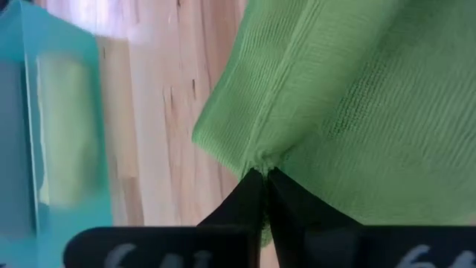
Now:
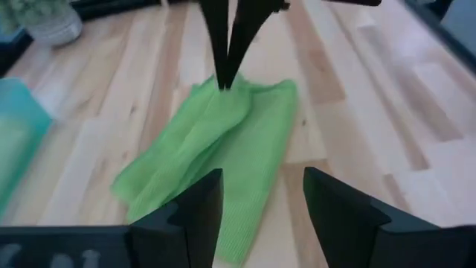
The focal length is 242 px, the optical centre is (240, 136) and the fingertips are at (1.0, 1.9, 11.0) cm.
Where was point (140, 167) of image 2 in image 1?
[225, 103]
